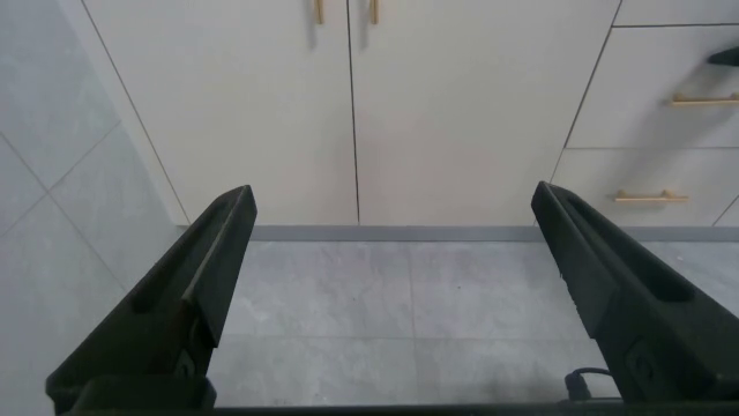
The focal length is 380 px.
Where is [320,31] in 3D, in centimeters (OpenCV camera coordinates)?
(-8.2, -29.2, 60.2)

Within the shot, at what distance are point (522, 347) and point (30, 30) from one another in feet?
3.379

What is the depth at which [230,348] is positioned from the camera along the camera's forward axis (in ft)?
2.717

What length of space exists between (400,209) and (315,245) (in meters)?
0.272

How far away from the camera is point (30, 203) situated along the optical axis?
1.735 ft

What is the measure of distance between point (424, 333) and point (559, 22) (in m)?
0.653

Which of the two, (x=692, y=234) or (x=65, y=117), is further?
(x=692, y=234)

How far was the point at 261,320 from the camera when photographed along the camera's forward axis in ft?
2.876

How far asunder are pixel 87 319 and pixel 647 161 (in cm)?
111.1

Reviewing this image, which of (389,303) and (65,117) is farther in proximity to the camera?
(389,303)

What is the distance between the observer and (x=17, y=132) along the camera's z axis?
0.510m

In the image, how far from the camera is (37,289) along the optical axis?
1.779ft

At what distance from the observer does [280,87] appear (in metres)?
0.673

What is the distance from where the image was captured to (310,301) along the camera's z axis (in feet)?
2.988

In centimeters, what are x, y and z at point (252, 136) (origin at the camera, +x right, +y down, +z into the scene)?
(-23.8, -15.2, 74.9)

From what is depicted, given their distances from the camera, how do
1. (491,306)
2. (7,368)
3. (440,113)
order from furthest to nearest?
(491,306), (440,113), (7,368)

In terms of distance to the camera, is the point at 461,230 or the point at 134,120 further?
the point at 461,230

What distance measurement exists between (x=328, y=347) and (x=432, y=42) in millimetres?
647

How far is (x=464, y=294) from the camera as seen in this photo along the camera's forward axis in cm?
91.3

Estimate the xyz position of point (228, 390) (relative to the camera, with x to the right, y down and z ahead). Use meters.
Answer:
(-0.294, 0.364, 0.762)

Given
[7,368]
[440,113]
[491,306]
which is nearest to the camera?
[7,368]

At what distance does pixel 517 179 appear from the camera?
81.8 centimetres

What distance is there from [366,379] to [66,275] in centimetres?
57.1
